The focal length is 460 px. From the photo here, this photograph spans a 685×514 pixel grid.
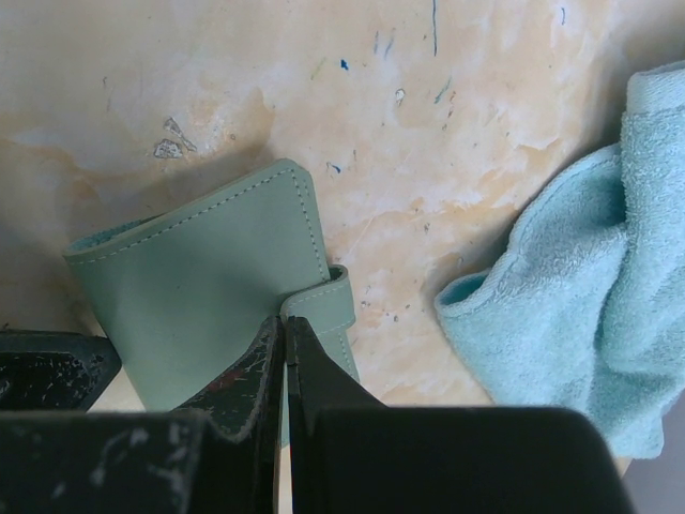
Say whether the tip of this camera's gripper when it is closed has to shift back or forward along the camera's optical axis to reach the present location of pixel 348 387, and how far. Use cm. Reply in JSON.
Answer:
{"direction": "back", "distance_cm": 6.0}

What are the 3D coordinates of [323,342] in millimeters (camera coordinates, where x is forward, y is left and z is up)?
(170, 7, -31)

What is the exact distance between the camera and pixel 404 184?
0.607ft

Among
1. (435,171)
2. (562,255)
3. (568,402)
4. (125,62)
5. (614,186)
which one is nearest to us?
(125,62)

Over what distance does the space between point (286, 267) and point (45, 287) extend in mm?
73

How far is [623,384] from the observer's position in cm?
29.6

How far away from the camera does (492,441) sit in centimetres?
3.3

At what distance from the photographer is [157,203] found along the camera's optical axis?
0.452ft

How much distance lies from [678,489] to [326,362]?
54.0 cm

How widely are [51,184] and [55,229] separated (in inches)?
0.52

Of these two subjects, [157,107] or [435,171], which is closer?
[157,107]

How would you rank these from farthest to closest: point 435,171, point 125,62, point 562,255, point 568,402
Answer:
1. point 568,402
2. point 562,255
3. point 435,171
4. point 125,62

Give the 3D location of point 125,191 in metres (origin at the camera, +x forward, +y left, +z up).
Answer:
(0.131, 0.064, 0.019)

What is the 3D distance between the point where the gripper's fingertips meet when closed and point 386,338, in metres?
0.076

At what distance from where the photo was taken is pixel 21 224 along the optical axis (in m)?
0.120

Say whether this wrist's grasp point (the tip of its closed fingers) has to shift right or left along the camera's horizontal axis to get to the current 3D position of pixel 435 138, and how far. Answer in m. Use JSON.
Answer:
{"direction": "right", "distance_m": 0.053}

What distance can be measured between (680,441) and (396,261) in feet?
1.475

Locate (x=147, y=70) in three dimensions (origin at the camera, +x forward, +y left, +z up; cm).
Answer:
(12.3, 5.4, 5.2)

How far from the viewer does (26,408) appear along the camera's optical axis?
0.106m

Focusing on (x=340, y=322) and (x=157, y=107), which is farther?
(x=340, y=322)

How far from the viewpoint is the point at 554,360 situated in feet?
0.878

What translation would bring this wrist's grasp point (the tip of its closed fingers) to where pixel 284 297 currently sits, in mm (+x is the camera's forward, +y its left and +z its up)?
(7, 2, 8)

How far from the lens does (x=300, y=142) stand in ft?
0.510

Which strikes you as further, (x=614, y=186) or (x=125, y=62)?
(x=614, y=186)

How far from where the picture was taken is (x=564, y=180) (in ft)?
0.754

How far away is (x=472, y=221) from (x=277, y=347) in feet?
0.424

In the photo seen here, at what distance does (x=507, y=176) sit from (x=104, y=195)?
16.7 cm
